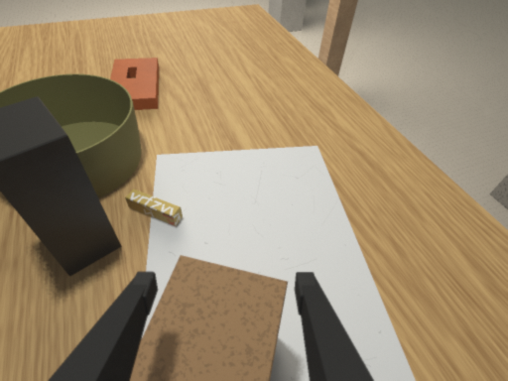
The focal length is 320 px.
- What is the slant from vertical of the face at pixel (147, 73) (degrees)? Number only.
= 90
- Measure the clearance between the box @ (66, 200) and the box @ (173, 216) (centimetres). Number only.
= 2.7
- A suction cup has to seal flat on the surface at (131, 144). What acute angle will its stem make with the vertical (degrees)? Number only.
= 86
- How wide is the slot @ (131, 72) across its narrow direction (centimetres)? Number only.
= 1.3
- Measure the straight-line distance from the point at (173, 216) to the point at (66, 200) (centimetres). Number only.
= 9.7
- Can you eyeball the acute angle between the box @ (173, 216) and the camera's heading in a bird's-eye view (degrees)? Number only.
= 70
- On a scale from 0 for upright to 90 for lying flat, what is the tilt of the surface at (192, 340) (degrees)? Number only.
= 90
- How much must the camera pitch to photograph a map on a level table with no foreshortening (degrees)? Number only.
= 42
